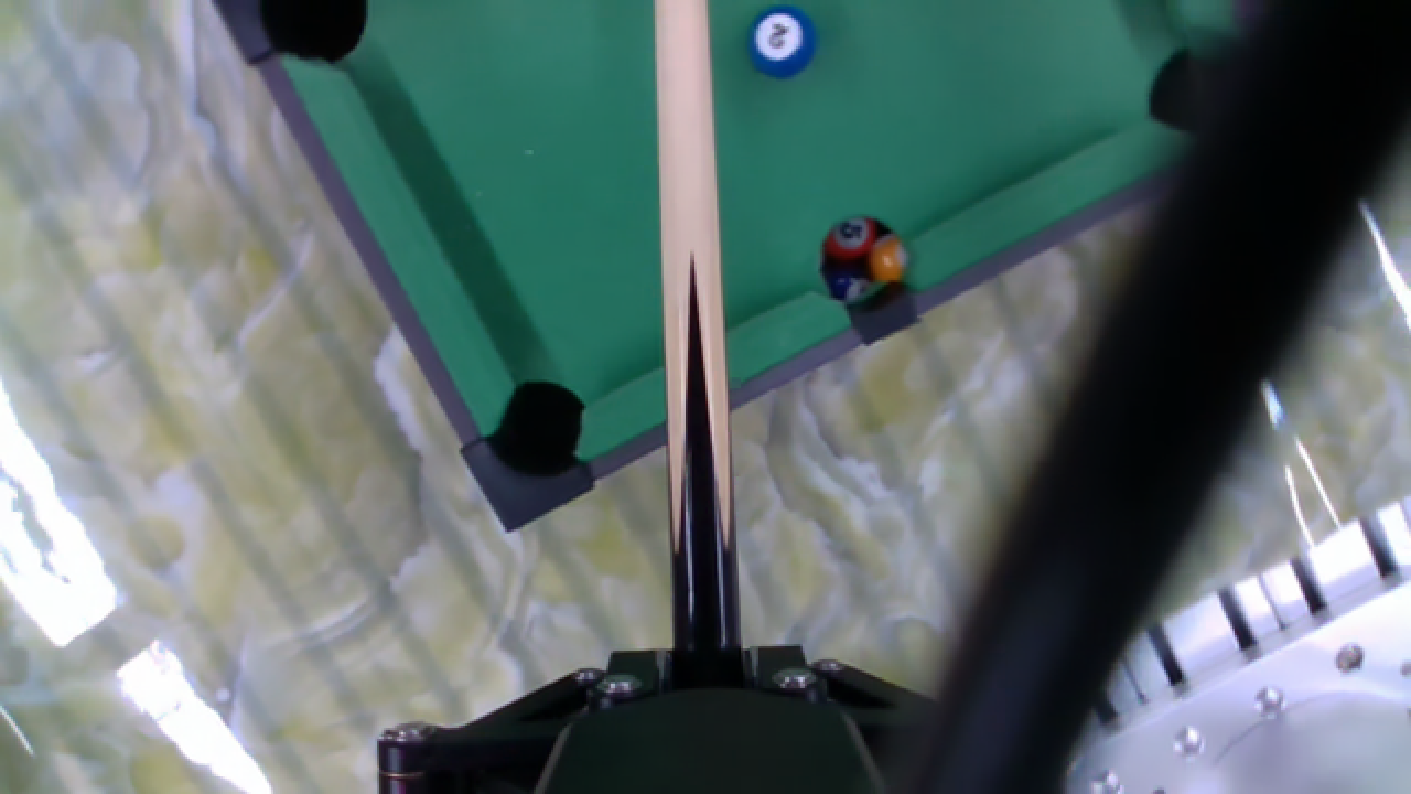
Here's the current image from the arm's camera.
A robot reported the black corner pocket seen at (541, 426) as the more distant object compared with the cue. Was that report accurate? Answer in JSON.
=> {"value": "yes"}
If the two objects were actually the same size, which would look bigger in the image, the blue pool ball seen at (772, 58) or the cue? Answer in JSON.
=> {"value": "the cue"}
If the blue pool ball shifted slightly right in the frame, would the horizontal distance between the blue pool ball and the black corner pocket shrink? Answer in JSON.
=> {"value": "no"}
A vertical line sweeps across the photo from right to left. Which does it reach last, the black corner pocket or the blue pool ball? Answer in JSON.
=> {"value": "the black corner pocket"}
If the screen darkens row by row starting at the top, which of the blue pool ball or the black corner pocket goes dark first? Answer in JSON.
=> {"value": "the blue pool ball"}
